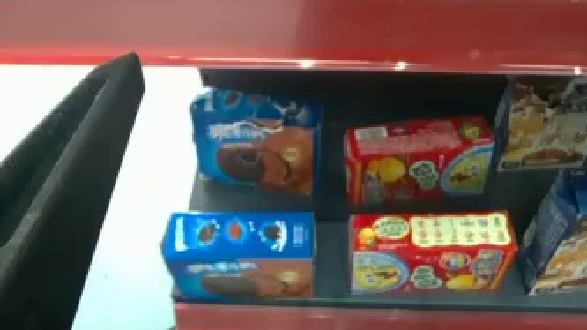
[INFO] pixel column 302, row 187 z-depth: 0.664 metres
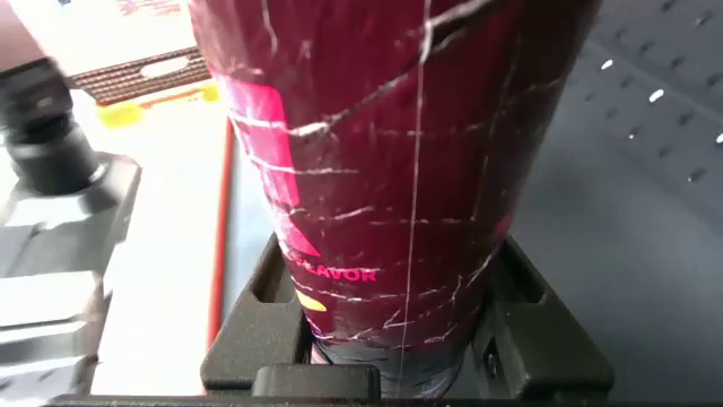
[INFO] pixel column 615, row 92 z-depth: 0.283 metres
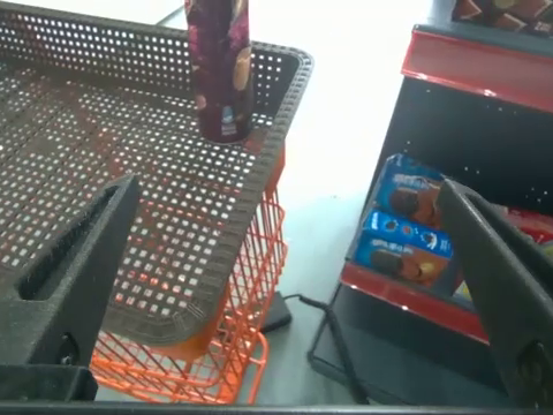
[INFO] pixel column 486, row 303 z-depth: 0.104 metres
